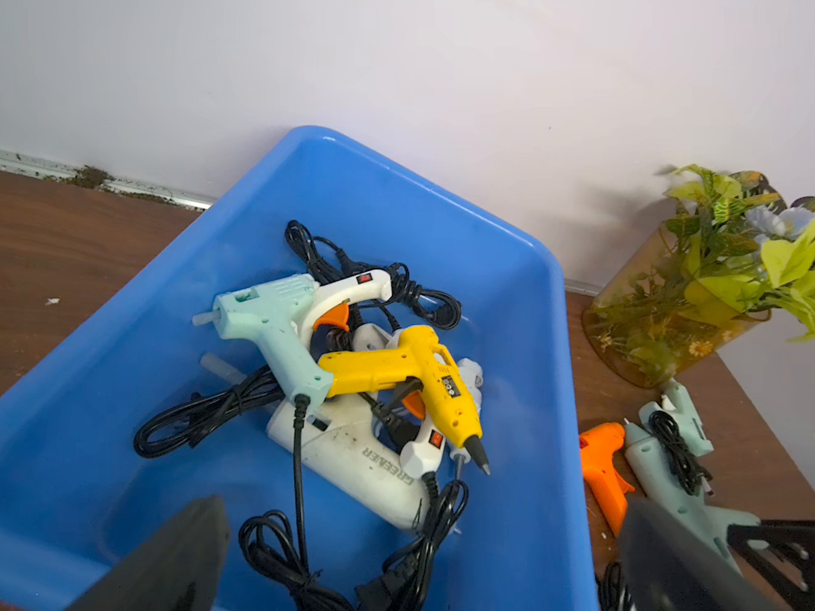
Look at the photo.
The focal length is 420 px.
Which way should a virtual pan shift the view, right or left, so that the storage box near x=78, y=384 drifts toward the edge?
Right.
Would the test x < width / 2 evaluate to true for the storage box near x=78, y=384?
Yes.
